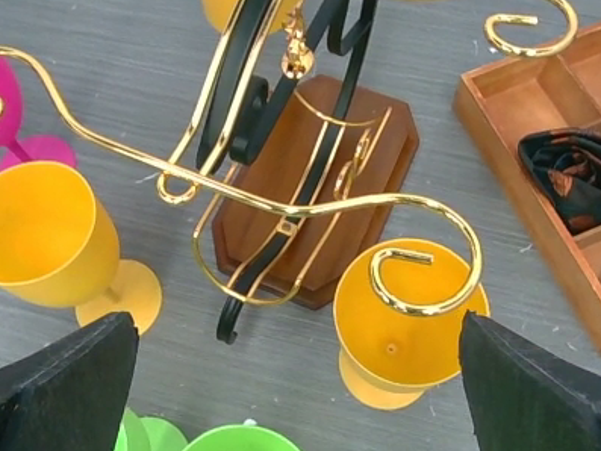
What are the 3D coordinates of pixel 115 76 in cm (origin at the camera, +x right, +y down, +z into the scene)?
(-18.4, -14.8, 60.0)

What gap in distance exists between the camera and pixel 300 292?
1.595 ft

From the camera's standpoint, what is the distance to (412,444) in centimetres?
44.4

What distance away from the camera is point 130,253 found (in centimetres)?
52.1

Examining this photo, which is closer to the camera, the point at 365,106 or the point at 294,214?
the point at 294,214

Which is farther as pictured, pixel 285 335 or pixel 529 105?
pixel 529 105

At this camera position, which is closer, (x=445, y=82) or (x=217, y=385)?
(x=217, y=385)

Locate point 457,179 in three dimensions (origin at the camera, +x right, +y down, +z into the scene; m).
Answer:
(0.141, -0.041, 0.534)

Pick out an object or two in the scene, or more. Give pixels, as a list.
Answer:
- orange glass [411,324]

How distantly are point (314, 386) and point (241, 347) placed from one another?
67 millimetres

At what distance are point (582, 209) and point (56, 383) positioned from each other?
0.441 meters

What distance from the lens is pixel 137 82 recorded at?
59.6 cm

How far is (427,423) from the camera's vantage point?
0.450m

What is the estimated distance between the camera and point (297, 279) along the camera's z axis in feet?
1.562

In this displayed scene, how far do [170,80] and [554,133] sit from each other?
0.359 m

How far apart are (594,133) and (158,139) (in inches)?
14.77

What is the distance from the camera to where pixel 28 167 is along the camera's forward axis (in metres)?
0.371

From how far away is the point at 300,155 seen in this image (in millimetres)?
537
